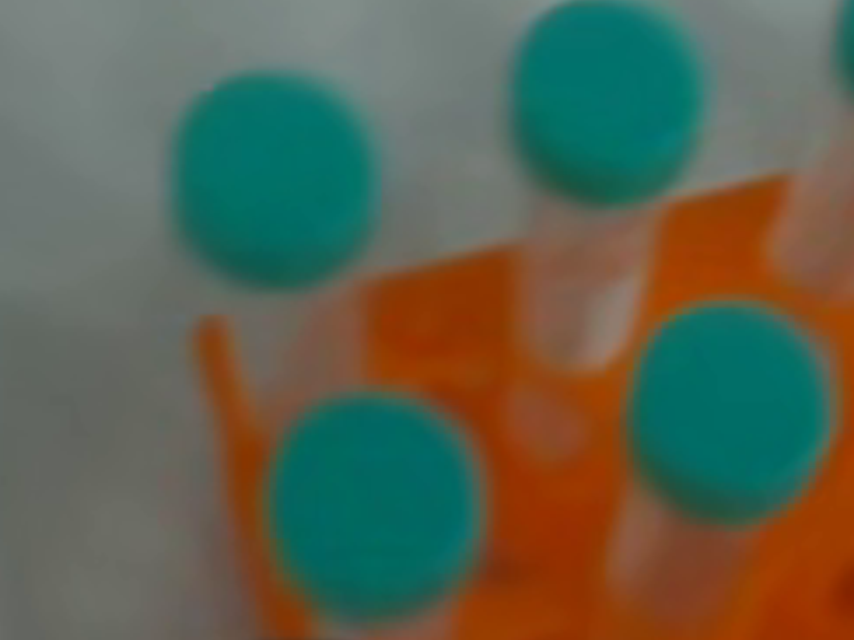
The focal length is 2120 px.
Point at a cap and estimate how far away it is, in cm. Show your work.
Position in the image: (274, 180)
Endpoints: (276, 71), (276, 288)
Apparent size = 288 - 71 = 217 px
True size: about 2.1 cm
Distance from the camera = focal length * true size / apparent size = 2120 * 2.1 / 217 = 20.5 cm
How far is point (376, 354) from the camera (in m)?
0.266
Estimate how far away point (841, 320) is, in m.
0.272
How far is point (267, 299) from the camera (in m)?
0.213
